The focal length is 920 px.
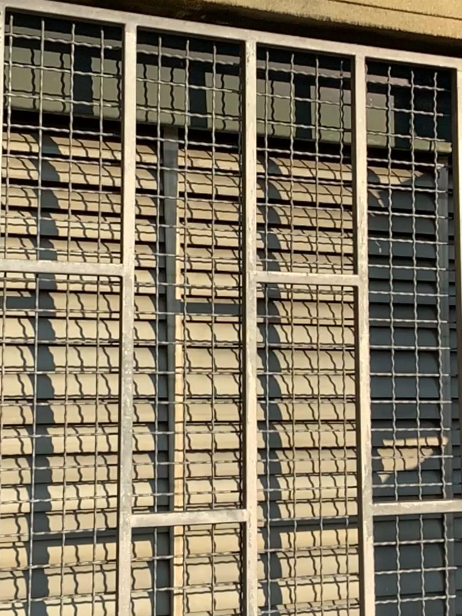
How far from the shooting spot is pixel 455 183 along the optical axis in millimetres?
1612

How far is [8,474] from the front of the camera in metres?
1.37

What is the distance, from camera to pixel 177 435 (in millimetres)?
1476

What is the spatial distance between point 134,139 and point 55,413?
0.45 m

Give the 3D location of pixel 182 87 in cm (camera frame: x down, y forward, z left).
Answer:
(-35, 146, 8)

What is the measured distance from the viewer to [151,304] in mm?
1480

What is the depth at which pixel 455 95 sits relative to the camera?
1.58 metres

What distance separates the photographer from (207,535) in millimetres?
1483

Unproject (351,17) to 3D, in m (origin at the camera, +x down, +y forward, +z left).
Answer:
(-0.47, 1.47, -0.19)

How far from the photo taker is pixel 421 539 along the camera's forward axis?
1.62m

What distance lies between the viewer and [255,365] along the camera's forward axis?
1.53m

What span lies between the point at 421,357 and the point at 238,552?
48cm

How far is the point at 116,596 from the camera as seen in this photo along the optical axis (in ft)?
4.65

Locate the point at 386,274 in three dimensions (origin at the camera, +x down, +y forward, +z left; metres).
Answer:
(-0.06, 1.63, -0.27)

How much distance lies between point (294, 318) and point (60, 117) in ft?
1.63
